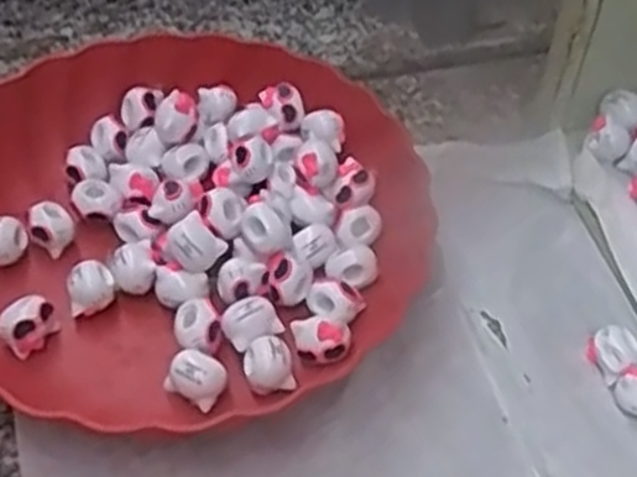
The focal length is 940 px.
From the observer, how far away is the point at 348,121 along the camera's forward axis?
1.689 feet

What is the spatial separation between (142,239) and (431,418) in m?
0.17

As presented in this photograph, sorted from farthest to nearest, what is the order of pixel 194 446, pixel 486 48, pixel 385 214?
pixel 486 48, pixel 385 214, pixel 194 446

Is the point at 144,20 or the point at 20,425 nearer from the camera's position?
the point at 20,425

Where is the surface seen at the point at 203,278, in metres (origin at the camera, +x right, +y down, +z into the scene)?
(-0.056, 0.019, 0.457)

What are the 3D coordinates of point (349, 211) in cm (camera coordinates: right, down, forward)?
(1.6, -1.4, 48.9)

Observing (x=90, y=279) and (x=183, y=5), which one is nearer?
(x=90, y=279)

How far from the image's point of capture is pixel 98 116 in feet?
1.72

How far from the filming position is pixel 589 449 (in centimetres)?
42.5

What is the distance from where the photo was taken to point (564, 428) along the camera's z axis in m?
0.43

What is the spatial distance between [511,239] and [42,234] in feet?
0.80

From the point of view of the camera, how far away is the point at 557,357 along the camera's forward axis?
0.46 m

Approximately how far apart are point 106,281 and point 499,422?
198 mm

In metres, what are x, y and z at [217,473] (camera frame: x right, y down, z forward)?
(-0.044, 0.102, 0.413)

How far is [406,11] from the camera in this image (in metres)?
0.63

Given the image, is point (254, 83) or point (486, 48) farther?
point (486, 48)

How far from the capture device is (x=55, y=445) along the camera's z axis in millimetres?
423

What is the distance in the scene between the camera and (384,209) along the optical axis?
0.49m

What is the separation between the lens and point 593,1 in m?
0.47

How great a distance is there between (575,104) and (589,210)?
6.6 cm

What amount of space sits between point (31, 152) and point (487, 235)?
0.815 feet

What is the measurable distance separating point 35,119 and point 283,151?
0.13 m

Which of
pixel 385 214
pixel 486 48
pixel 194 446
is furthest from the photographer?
pixel 486 48
